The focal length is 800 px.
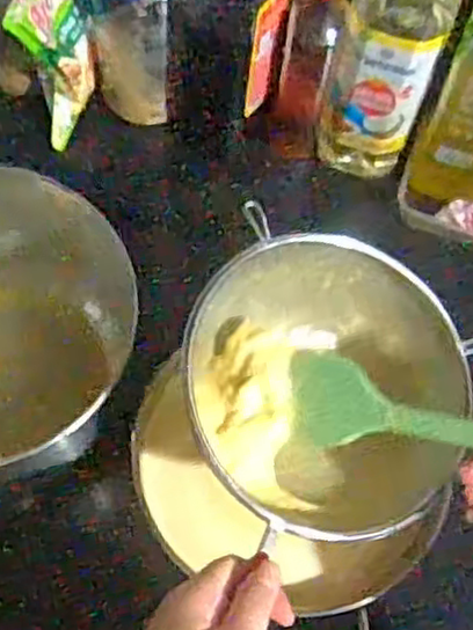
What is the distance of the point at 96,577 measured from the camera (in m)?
0.624

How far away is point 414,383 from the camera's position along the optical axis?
20.43 inches

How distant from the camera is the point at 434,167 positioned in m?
0.684

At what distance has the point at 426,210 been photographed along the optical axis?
702 millimetres

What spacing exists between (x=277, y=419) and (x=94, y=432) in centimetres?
21.3

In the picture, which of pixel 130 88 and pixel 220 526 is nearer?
pixel 220 526

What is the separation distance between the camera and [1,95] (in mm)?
728

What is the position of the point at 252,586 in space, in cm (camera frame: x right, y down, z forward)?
(0.7, 13.5, 38.9)

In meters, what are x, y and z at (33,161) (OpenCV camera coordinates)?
(-0.190, -0.140, 0.744)

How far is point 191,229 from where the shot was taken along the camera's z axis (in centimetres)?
74.1

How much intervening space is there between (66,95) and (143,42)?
93 mm

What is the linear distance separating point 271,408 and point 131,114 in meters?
0.361

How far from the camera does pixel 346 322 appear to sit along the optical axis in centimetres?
52.7

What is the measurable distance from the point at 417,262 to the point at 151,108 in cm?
26.8

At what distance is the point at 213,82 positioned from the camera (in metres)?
0.678

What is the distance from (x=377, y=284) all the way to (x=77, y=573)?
33.6cm

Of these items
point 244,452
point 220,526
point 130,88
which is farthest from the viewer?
point 130,88

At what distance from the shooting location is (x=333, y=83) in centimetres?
66.6

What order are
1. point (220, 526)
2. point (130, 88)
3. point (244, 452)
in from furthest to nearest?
point (130, 88), point (220, 526), point (244, 452)

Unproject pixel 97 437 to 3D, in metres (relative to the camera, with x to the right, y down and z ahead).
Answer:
(-0.111, 0.098, 0.622)

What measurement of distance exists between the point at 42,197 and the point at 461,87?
326mm

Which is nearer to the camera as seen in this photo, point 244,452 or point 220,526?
point 244,452
